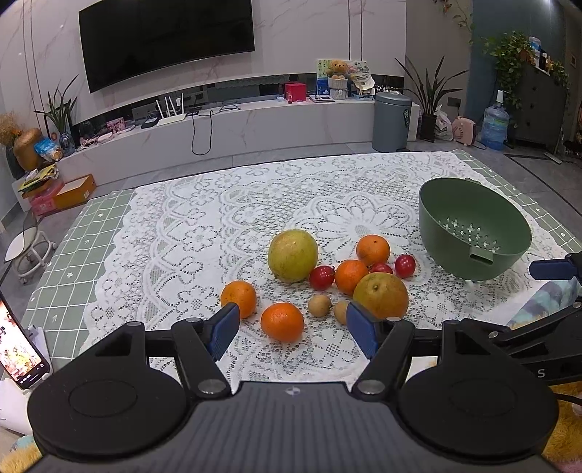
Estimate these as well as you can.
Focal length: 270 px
measured distance the point at (x=287, y=200) to the orange located at (x=282, y=322)	29.6 centimetres
farther of the point at (x=287, y=200) and the orange located at (x=282, y=322)	the point at (x=287, y=200)
the dark television located at (x=166, y=40) range from camera	127.7 centimetres
measured depth of the grey bin located at (x=391, y=122)	157.7 centimetres
the point at (x=273, y=375) or the point at (x=99, y=218) farther away	the point at (x=99, y=218)
Distance (the dark television located at (x=166, y=40), the grey bin located at (x=391, y=122))	161.3 centimetres
distance from camera to the point at (x=354, y=123)	177.3 centimetres
